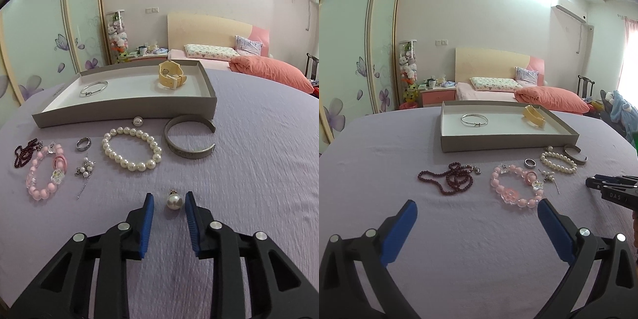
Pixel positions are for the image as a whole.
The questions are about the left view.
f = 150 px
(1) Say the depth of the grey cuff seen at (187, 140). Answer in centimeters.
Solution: 17.3 cm
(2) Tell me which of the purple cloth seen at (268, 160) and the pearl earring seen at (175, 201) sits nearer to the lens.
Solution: the pearl earring
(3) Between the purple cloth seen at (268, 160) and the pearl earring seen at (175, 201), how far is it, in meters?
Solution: 0.122 m
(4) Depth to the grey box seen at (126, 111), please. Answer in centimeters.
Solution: 19.8 cm
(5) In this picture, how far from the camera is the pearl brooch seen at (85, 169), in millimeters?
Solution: 155 mm
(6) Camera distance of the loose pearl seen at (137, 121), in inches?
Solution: 7.5 in
